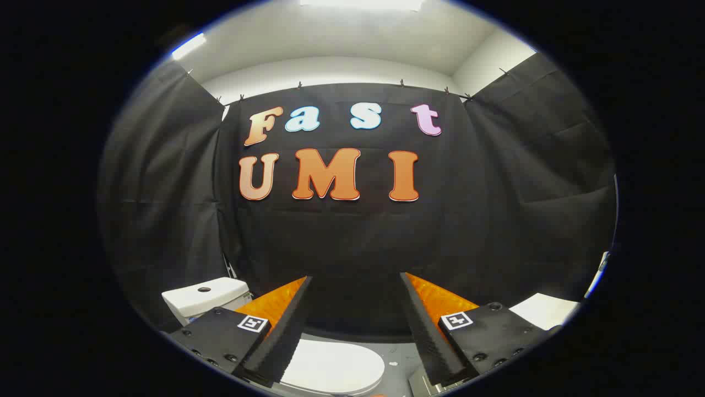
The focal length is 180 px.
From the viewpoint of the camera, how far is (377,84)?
107.7cm

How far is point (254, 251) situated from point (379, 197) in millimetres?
956

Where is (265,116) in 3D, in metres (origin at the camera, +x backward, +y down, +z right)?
(-1.077, -0.754, -0.708)

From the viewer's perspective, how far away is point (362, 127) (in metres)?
1.025

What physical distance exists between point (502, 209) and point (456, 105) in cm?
94.3

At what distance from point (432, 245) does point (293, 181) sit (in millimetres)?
930

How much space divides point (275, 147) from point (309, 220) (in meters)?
0.602

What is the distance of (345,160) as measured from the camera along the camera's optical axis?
1001 mm

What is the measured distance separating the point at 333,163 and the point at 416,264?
0.838 meters

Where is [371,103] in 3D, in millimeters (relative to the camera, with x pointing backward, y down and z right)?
(-1049, -779, 96)

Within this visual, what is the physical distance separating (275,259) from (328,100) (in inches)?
52.27

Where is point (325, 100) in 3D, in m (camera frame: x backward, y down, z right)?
(-1.070, -0.842, -0.234)

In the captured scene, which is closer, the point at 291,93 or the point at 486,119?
the point at 486,119

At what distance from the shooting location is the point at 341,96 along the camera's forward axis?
1.071 metres

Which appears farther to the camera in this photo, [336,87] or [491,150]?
[336,87]

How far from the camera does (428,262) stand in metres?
0.935

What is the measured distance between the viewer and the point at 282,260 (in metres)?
1.027

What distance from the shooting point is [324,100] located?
107.1 centimetres

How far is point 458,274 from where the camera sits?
895 mm

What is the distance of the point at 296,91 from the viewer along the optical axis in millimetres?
1094

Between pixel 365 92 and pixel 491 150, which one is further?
pixel 365 92
